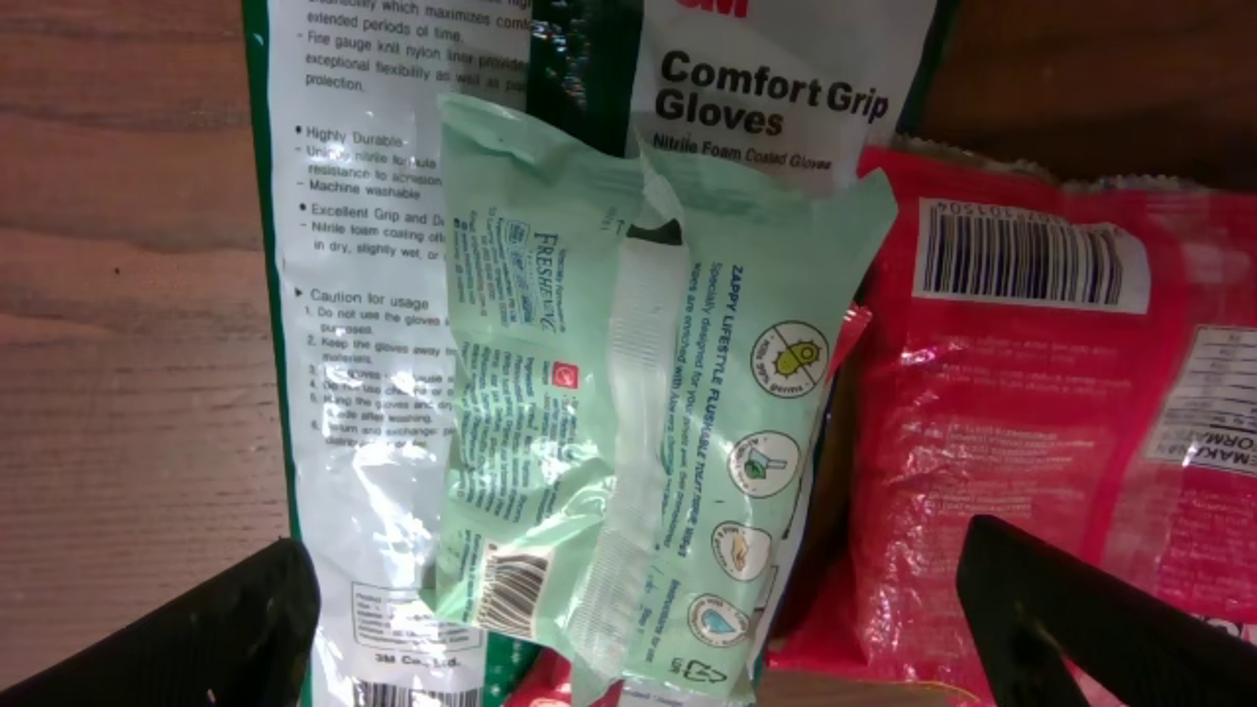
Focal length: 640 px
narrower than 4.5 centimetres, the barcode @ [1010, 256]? yep
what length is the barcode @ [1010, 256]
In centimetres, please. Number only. 4.3
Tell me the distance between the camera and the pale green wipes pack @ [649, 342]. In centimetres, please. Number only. 11.2
